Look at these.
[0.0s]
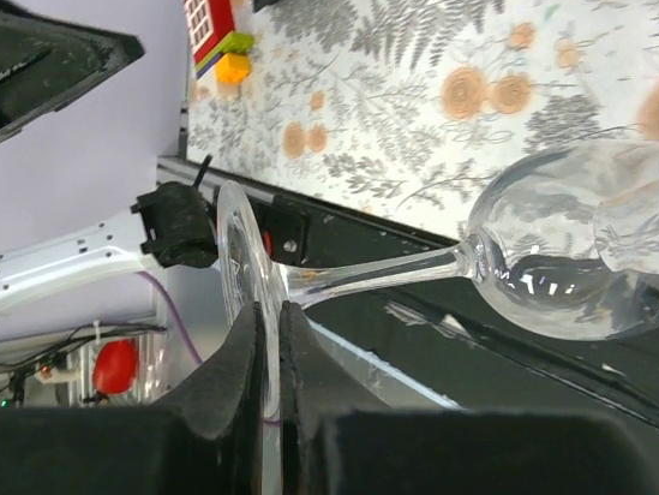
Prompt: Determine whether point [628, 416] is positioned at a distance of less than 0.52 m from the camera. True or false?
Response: true

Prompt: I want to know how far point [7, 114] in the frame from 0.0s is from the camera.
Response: roughly 0.246 m

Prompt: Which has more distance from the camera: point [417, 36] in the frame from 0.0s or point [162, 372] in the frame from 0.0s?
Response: point [162, 372] in the frame from 0.0s

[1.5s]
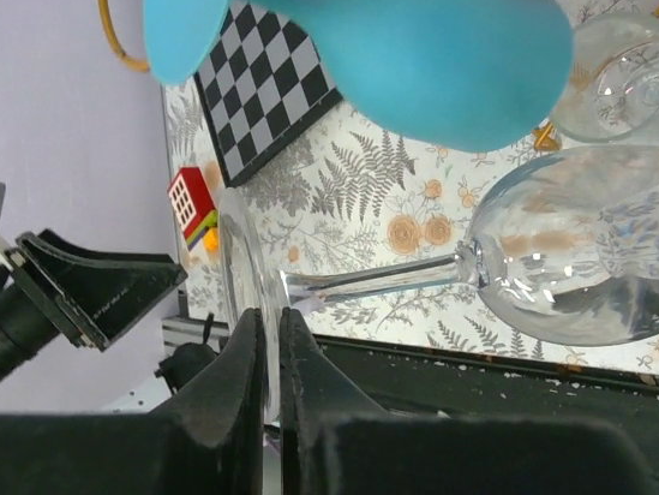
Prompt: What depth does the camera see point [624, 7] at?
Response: roughly 0.383 m

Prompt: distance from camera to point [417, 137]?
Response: roughly 0.242 m

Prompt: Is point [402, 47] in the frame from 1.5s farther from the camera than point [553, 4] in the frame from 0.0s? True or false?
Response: false

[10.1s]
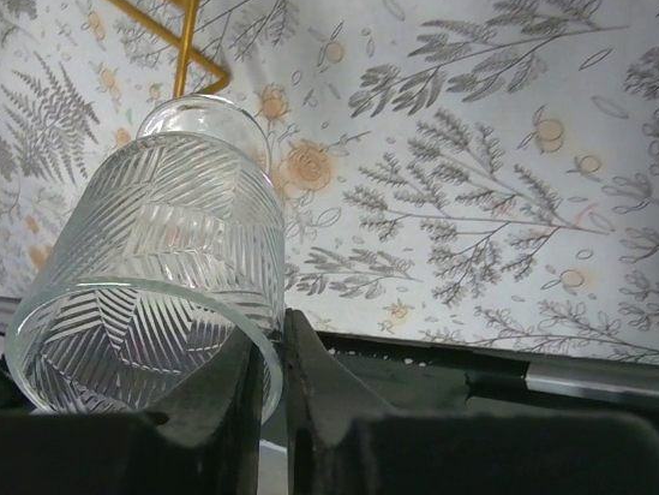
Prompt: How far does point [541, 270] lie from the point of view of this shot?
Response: roughly 0.248 m

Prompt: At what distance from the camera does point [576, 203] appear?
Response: roughly 0.225 m

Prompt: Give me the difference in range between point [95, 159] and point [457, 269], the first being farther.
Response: roughly 0.112 m

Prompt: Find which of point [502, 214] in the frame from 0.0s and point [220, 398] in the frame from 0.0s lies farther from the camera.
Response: point [502, 214] in the frame from 0.0s

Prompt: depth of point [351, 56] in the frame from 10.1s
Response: roughly 0.239 m

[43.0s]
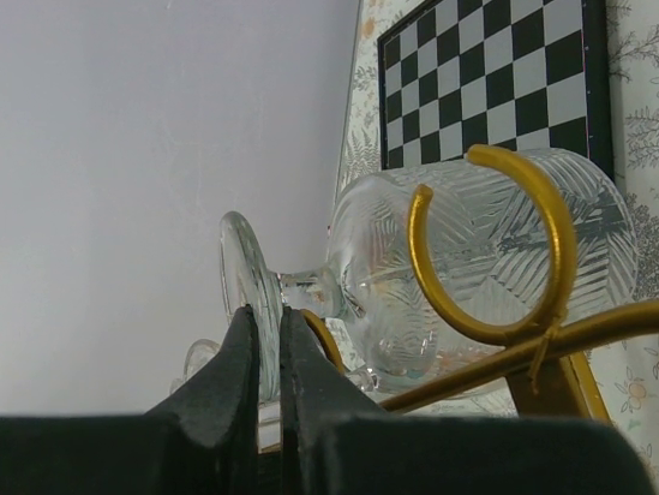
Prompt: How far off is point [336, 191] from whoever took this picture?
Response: roughly 0.895 m

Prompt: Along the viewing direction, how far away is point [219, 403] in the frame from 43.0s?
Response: roughly 0.077 m

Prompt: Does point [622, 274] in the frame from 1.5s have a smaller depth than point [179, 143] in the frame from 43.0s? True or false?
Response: true

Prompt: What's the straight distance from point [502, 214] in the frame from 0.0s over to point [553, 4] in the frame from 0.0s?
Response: roughly 0.260 m

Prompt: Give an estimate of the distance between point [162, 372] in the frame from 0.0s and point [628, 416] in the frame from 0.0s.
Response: roughly 0.744 m

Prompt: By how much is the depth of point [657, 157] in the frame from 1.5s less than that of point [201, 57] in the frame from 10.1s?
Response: 0.106 m

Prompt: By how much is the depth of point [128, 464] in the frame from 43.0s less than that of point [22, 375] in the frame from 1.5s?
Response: 0.749 m

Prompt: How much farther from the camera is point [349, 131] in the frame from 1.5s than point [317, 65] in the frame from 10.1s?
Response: 0.325 m

